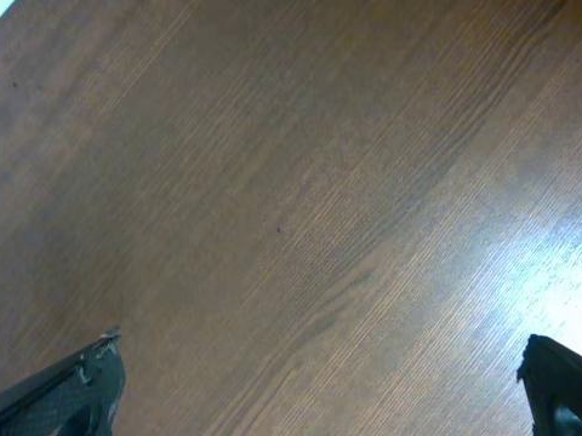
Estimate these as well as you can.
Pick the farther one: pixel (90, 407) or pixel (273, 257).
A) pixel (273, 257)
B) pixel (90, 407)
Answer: A
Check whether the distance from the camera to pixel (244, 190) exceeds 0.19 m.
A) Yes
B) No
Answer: A
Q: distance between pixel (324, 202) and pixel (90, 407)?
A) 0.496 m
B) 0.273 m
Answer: B
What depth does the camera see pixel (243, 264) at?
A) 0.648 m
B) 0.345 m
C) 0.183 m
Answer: B
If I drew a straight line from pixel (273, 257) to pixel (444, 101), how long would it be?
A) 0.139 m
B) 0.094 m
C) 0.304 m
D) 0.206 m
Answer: D
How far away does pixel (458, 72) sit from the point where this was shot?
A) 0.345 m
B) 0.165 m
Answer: A
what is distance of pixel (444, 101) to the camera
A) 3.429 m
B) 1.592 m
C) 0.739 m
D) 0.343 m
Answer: D
